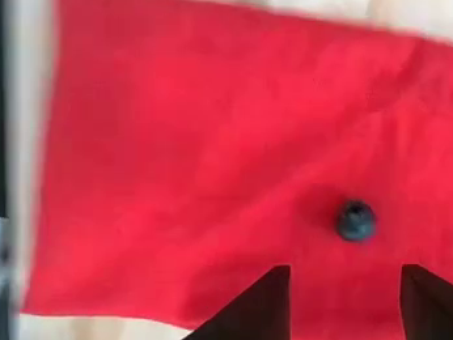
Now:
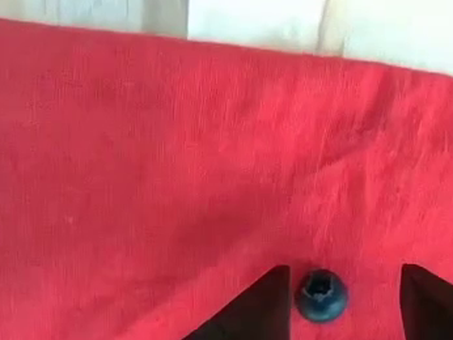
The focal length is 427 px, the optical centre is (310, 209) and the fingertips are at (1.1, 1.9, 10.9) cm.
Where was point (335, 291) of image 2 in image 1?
[367, 217]
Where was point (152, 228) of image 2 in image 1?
[228, 157]
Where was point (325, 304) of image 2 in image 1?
[359, 226]
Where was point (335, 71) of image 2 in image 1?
[378, 41]
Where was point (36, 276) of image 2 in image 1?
[141, 186]
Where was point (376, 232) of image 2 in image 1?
[405, 171]
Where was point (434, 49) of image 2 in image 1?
out of view
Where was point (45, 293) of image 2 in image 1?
[146, 200]
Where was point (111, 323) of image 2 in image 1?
[192, 228]
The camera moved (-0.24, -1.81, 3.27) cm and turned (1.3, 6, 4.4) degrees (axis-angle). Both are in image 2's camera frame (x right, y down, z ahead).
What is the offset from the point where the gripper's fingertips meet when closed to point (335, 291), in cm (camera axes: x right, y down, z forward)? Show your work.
In image 1: (367, 217)
Lens distortion: small
Without the rotation = (367, 217) rotated by (-1.3, -6, -4.4) degrees = (323, 224)
Shift in y = 224 - 291 = -67 px
Pixels from centre = 224 - 209 = 15 px
Depth = (focal length · move down - pixels from centre · move ahead) / shift = (427 · (-1.81) - 15 · 3.27) / (-67) = (-772.87 - 49.05) / (-67) = -821.92 / (-67) = 12.3 cm
Right of the camera = (x - centre x) · depth / focal length = (335 - 310) · 12.3 / 427 = 0.7 cm
Down from the camera = (y - centre y) · depth / focal length = (291 - 209) · 12.3 / 427 = 2.4 cm
From the fingertips = (right, down, depth) - fingertips = (0.7, 2.4, 12.3) - (1.1, 1.9, 10.9) = (-0.4, 0.5, 1.4) cm
Between the fingers? maybe
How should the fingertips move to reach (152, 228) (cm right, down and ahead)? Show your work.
In image 1: (228, 157)
Lens distortion: small
Without the rotation = (228, 157) rotated by (-1.3, -6, -4.4) degrees = (177, 174)
Shift in y = 174 - 228 = -54 px
Pixels from centre = 174 - 209 = -35 px
Depth = (focal length · move down - pixels from centre · move ahead) / shift = (427 · (-1.81) - (-35) · 3.27) / (-54) = (-772.87 - (-114.45)) / (-54) = -658.42 / (-54) = 12.2 cm
Right of the camera = (x - centre x) · depth / focal length = (152 - 310) · 12.2 / 427 = -4.5 cm
Down from the camera = (y - centre y) · depth / focal length = (228 - 209) · 12.2 / 427 = 0.5 cm
From the fingertips = (right, down, depth) - fingertips = (-4.5, 0.5, 12.2) - (1.1, 1.9, 10.9) = (-5.6, -1.4, 1.3) cm
Between the fingers? no
